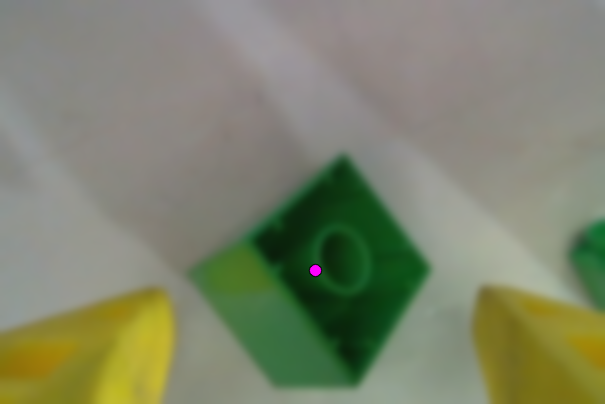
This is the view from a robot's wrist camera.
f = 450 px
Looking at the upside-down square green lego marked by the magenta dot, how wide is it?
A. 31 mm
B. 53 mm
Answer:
A. 31 mm
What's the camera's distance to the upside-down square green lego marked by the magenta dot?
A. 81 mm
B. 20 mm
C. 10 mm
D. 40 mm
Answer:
A. 81 mm
